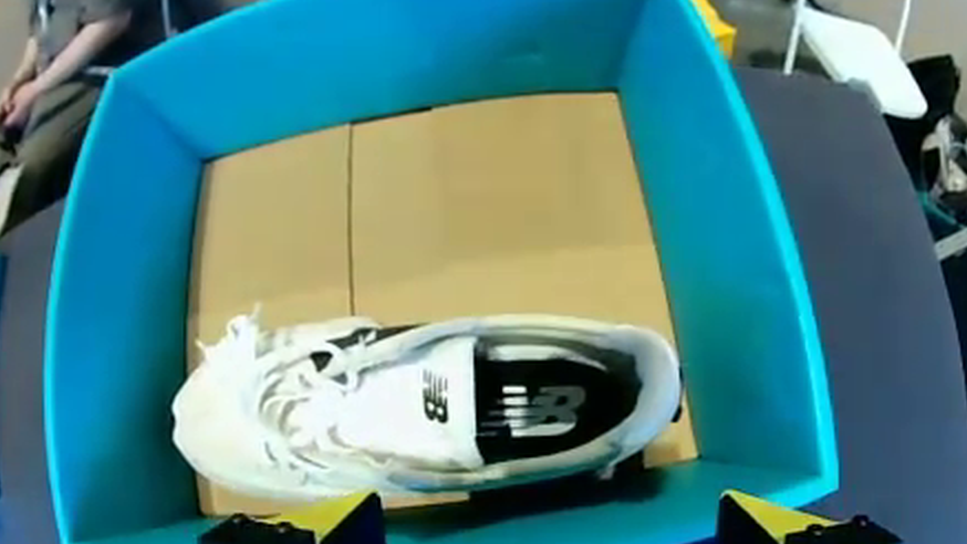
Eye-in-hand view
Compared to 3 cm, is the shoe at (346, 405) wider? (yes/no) Yes
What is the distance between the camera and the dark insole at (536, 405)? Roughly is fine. Its depth is about 0.24 m.
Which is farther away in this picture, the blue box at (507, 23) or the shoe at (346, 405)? The blue box, by depth.
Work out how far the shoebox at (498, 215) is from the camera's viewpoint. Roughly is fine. Around 0.31 m.
